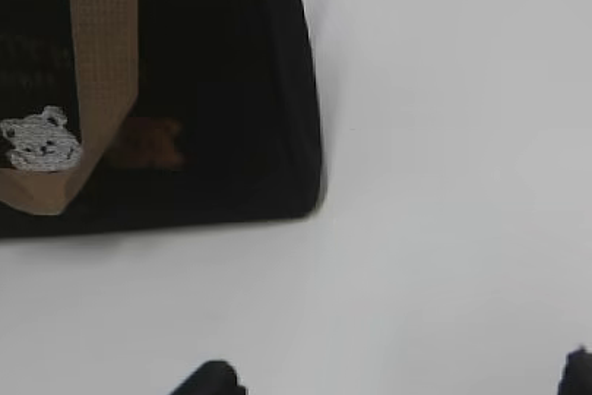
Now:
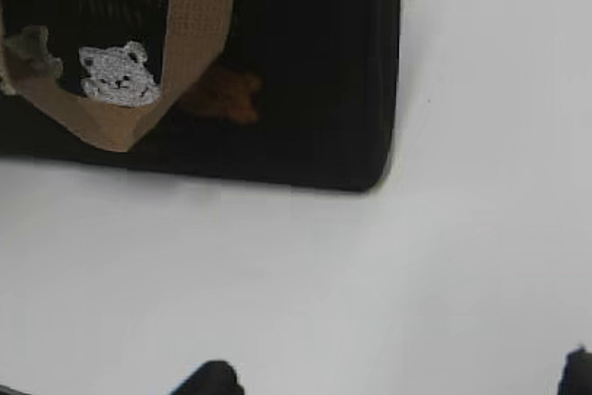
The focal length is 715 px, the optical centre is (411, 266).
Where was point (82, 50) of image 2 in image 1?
[3, 123]
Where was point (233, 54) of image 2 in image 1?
[148, 101]
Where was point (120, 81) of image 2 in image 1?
[45, 147]
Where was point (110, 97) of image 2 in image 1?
[37, 164]
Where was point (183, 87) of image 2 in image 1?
[105, 141]
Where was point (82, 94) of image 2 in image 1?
[9, 166]
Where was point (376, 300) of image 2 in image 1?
[330, 316]
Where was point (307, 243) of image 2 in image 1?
[255, 274]
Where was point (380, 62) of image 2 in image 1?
[292, 86]
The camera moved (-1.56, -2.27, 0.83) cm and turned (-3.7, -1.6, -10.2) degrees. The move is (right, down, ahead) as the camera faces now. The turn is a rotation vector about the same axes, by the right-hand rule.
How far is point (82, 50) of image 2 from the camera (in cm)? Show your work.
Same point in image 1: (3, 123)
Lens distortion: small
With the camera's turn undone = (3, 123) rotated by (3.7, 1.6, 10.2) degrees = (58, 8)
Parallax in y = 8 - 50 = -42 px
Pixels from centre = 8 - 266 = -258 px
Depth = (focal length * move down - pixels from centre * move ahead) / parallax = (715 * (-2.27) - (-258) * 0.83) / (-42) = (-1623.05 - (-214.14)) / (-42) = -1408.91 / (-42) = 33.5 cm
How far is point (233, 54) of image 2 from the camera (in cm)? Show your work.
Same point in image 1: (148, 101)
Lens distortion: small
With the camera's turn undone = (148, 101) rotated by (3.7, 1.6, 10.2) degrees = (203, 11)
Parallax in y = 11 - 54 = -43 px
Pixels from centre = 11 - 266 = -255 px
Depth = (focal length * move down - pixels from centre * move ahead) / parallax = (715 * (-2.27) - (-255) * 0.83) / (-43) = (-1623.05 - (-211.65)) / (-43) = -1411.4 / (-43) = 32.8 cm
